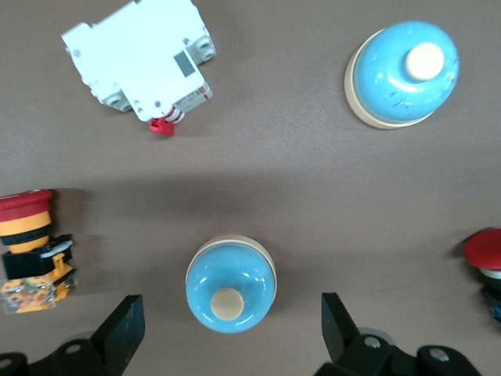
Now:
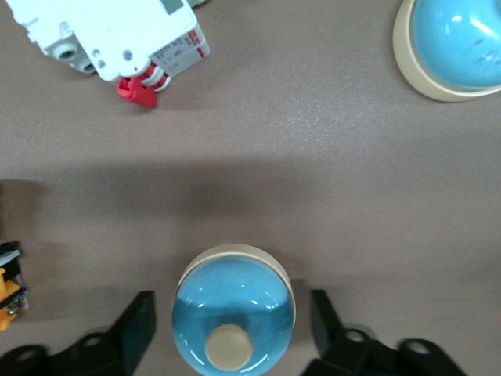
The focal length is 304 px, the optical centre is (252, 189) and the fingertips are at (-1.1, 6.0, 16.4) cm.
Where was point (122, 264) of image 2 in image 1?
[148, 250]
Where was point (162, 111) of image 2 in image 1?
[178, 137]
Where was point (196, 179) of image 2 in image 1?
[203, 187]
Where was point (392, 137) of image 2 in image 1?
[346, 155]
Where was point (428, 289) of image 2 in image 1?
[377, 267]
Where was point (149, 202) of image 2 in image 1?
[168, 204]
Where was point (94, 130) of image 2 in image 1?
[127, 151]
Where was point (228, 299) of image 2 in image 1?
[226, 272]
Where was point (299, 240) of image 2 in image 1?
[279, 231]
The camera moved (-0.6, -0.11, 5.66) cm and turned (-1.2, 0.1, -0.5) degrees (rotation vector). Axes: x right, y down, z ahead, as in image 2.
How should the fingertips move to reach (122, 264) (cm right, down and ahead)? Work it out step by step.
Same point in image 1: (148, 250)
Lens distortion: small
With the camera's turn undone = (148, 250) rotated by (1.2, -0.1, 0.5) degrees = (147, 243)
Parallax in x = 147 − 122 = 25 px
Pixels from centre = 147 − 252 = -105 px
Depth = (focal length × move right − pixels from centre × move ahead) ÷ parallax = (304 × (-0.6) − (-105) × 5.66) ÷ 25 = (-182.4 − (-594.3)) ÷ 25 = 411.9 ÷ 25 = 16.5 cm
Right of the camera = (x − centre x) × depth ÷ focal length = (122 − 252) × 16.5 ÷ 304 = -7.1 cm
Down from the camera = (y − centre y) × depth ÷ focal length = (264 − 189) × 16.5 ÷ 304 = 4.1 cm
From the fingertips = (right, down, depth) − fingertips = (-7.1, 4.1, 16.5) − (-1.1, 6.0, 16.4) = (-6.0, -1.9, 0.1) cm
Between the fingers? no
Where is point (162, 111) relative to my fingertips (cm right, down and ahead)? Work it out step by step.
Same point in image 1: (178, 137)
Lens distortion: small
With the camera's turn undone = (178, 137) rotated by (1.2, -0.1, 0.5) degrees = (178, 130)
Parallax in y = 130 − 111 = 19 px
Pixels from centre = 130 − 189 = -59 px
Depth = (focal length × move down − pixels from centre × move ahead) ÷ parallax = (304 × (-0.11) − (-59) × 5.66) ÷ 19 = (-33.44 − (-333.94)) ÷ 19 = 300.5 ÷ 19 = 15.8 cm
Right of the camera = (x − centre x) × depth ÷ focal length = (162 − 252) × 15.8 ÷ 304 = -4.7 cm
Down from the camera = (y − centre y) × depth ÷ focal length = (111 − 189) × 15.8 ÷ 304 = -4.1 cm
From the fingertips = (right, down, depth) − fingertips = (-4.7, -4.1, 15.8) − (-1.1, 6.0, 16.4) = (-3.6, -10.1, -0.6) cm
Between the fingers? no
